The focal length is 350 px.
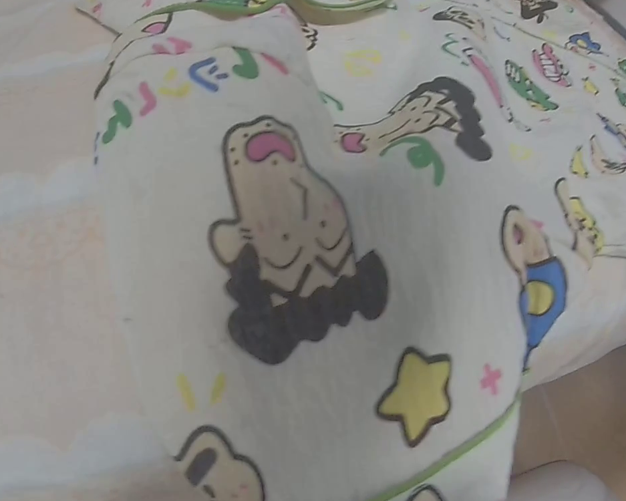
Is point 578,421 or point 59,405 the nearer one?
point 59,405

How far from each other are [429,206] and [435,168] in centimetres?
1.4

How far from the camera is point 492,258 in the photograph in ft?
0.313

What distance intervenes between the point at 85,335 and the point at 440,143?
0.382 feet

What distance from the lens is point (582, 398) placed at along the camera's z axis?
56.6 cm

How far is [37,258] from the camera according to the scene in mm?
82

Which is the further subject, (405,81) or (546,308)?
(405,81)

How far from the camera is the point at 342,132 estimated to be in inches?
5.09

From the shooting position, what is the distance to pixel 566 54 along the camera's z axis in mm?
263

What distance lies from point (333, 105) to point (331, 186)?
56 millimetres

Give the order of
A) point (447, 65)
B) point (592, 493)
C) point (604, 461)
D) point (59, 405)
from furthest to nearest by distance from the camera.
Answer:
point (604, 461) → point (592, 493) → point (447, 65) → point (59, 405)

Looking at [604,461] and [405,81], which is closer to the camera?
[405,81]

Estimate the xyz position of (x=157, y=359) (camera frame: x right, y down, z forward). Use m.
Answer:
(-0.039, 0.025, 0.078)

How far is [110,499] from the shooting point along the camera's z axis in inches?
2.70

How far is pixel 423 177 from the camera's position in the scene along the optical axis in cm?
10.3

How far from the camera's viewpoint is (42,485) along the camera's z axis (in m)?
0.061

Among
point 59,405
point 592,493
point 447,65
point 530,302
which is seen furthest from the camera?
point 592,493

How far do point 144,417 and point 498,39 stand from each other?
304mm

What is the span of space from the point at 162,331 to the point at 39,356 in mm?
33

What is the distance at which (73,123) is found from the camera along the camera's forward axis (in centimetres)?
10.8

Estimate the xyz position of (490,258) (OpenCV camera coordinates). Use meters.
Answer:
(0.052, 0.001, 0.095)

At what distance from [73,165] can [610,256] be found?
0.231 meters

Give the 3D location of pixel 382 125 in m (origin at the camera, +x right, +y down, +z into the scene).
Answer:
(0.025, -0.048, 0.131)
